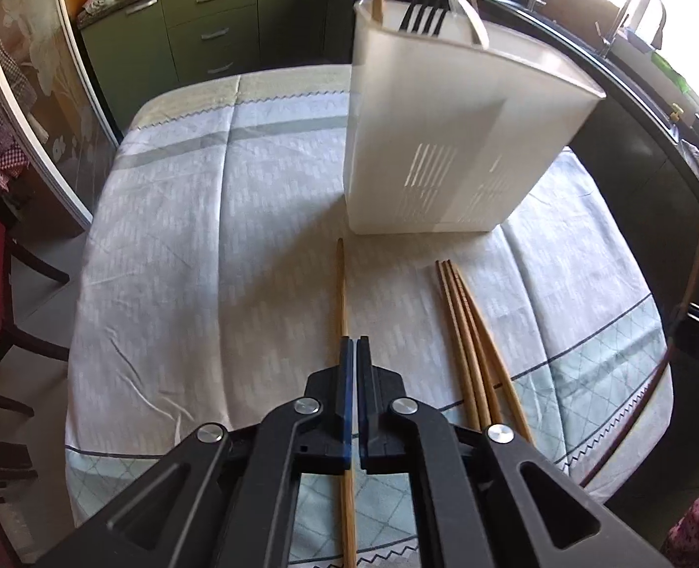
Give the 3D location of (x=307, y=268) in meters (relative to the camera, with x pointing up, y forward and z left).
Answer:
(0.011, 0.216, 0.030)

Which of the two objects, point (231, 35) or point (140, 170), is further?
point (231, 35)

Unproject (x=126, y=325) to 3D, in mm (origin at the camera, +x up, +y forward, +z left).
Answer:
(-33, 183, 168)

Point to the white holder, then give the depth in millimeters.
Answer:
(455,145), 146 millimeters

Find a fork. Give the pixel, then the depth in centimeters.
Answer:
(425, 19), 11.8 centimeters

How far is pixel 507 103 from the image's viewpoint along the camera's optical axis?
116mm

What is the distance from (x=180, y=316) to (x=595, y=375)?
1.125ft

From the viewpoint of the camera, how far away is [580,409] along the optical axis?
0.605ft

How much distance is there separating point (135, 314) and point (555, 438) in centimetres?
33.5

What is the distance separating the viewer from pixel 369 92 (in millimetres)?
117

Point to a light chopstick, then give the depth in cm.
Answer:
(341, 294), 21.0 cm

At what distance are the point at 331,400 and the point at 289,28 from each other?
1.812 m

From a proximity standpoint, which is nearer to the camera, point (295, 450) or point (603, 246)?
point (295, 450)

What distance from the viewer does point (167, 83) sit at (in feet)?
3.606

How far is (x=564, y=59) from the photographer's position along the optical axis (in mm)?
121

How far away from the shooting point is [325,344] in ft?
0.640

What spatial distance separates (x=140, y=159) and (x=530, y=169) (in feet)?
1.173

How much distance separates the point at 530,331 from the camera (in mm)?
211

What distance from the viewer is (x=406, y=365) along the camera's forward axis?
0.637 feet

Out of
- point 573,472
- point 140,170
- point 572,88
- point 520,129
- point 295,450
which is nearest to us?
point 295,450

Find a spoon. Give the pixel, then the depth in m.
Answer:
(474, 27), 0.108 m

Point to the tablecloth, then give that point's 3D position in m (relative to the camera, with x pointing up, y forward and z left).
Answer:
(207,245), at (0.029, 0.216, 0.109)
